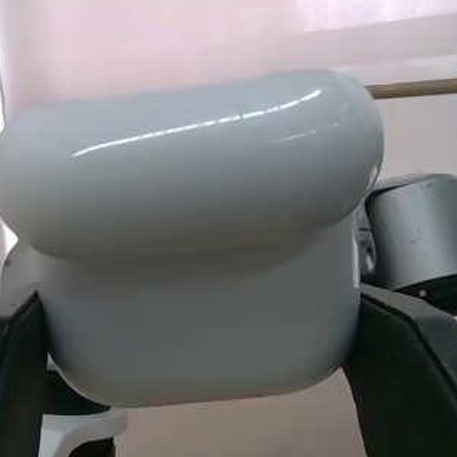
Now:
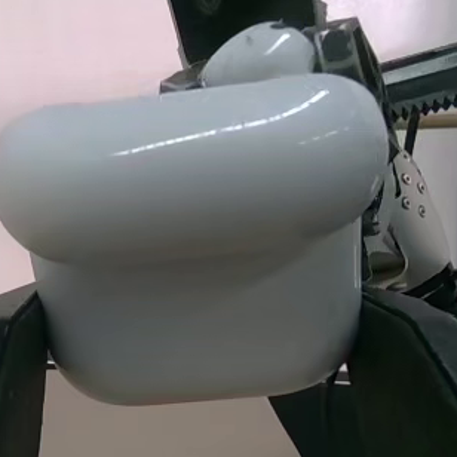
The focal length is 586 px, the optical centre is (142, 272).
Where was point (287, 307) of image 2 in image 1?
moved
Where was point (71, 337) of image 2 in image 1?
on the gripper
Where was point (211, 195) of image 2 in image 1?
moved
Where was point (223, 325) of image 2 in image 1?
moved
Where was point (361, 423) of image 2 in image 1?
on the gripper
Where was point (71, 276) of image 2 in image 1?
on the gripper
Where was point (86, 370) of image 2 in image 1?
on the gripper
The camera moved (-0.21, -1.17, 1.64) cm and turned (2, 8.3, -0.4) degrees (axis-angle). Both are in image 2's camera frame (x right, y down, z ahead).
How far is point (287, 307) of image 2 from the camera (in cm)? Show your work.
In image 1: it moved, so can't triangulate
Depth by eye ≈ 8.8 cm
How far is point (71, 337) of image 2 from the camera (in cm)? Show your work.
In image 1: it moves with the camera, so can't triangulate
Depth by eye ≈ 9.4 cm
